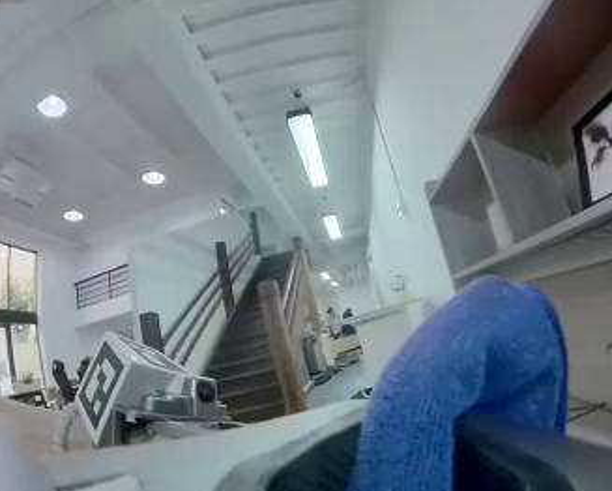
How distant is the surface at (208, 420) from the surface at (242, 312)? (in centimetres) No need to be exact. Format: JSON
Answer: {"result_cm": 410}
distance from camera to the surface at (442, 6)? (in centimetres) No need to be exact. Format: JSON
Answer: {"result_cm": 63}
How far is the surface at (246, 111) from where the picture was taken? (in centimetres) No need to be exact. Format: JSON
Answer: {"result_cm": 247}
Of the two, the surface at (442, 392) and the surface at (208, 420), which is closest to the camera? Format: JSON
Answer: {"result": "surface at (442, 392)"}
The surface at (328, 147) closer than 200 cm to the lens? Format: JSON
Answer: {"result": false}
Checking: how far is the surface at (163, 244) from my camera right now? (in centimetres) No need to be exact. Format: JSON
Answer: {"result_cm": 372}
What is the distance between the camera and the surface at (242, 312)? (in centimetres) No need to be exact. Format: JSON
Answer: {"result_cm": 414}
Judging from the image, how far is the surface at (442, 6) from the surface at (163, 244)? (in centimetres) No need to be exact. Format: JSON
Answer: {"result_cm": 384}
